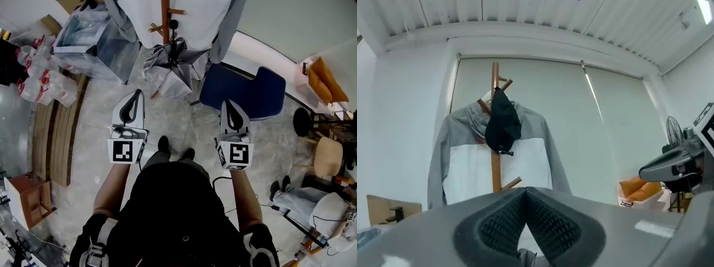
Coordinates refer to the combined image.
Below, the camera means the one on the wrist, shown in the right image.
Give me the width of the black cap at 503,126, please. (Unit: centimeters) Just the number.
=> 11.8
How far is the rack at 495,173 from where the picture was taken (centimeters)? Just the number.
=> 42.6
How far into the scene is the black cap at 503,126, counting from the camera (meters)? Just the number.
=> 0.429
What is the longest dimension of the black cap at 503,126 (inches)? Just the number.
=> 7.5
